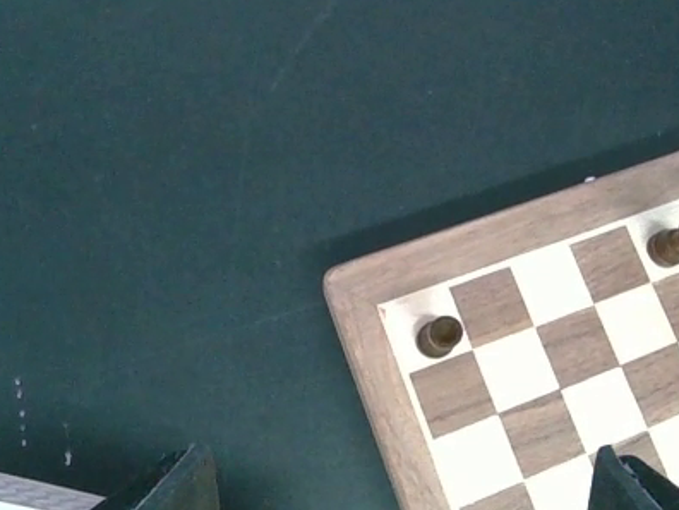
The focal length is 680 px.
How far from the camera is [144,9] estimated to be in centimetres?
35.7

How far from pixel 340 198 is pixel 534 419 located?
0.139 m

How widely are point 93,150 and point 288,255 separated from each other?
109 millimetres

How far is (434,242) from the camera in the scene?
30.5 centimetres

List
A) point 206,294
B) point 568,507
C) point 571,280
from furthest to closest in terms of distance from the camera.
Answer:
point 206,294 → point 571,280 → point 568,507

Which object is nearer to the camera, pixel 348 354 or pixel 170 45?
pixel 348 354

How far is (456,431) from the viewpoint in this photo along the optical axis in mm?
286

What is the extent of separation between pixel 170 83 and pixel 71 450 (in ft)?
0.593

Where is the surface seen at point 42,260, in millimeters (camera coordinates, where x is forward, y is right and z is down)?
(327, -138, 2)

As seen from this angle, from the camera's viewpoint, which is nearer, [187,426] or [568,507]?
[568,507]

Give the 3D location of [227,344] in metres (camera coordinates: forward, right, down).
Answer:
(0.318, -0.051, 0.041)

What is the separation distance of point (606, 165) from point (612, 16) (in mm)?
89

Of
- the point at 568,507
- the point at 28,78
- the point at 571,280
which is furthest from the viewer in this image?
the point at 28,78

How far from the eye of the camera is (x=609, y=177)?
1.030 feet

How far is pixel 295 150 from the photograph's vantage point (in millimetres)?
340

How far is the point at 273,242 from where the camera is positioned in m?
0.329

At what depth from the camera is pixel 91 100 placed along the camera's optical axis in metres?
0.345

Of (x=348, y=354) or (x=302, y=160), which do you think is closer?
(x=348, y=354)

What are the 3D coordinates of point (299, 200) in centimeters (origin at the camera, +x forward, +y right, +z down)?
(33.4, -1.9, -2.7)

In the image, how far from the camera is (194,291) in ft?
1.062

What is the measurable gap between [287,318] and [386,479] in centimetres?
8.7

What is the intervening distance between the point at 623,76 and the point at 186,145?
9.21 inches

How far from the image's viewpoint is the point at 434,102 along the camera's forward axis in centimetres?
34.7
